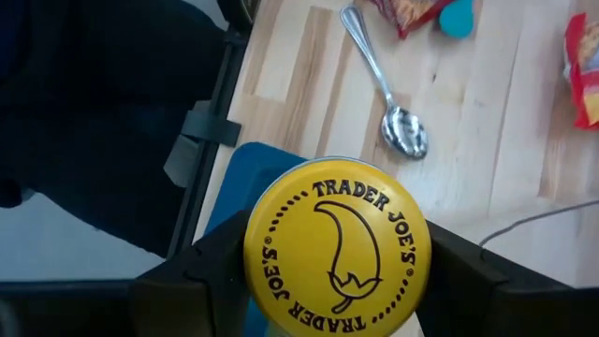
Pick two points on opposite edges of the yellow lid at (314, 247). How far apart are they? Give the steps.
Physical size ≈ 4.7 cm
Endpoints: (244, 247), (430, 247)
Size in the image = 430 − 244 = 186 px
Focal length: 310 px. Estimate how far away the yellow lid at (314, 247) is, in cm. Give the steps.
Depth = focal length × physical size / size in the image = 310 × 4.7 / 186 = 7.8 cm
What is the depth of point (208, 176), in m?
0.31
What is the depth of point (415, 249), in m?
0.08
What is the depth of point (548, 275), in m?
0.29
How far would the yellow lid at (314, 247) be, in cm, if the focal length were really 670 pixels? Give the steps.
Depth = focal length × physical size / size in the image = 670 × 4.7 / 186 = 16.9 cm
